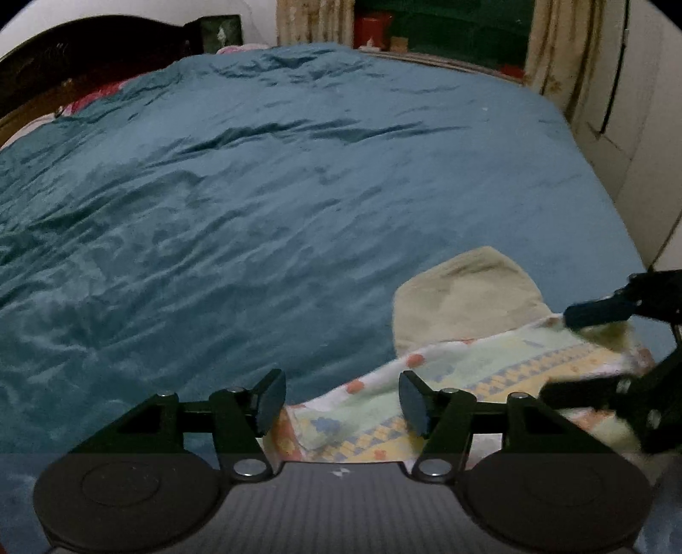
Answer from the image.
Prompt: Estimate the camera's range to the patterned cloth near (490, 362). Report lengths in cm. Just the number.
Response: 16.6

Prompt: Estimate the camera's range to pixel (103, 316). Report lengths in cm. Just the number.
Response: 23.7

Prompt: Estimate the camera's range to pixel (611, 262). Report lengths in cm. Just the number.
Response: 26.9

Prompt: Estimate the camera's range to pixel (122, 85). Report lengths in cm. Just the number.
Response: 97.2

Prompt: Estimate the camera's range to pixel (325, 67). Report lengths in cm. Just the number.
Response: 86.6

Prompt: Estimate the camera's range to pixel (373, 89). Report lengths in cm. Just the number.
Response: 74.2

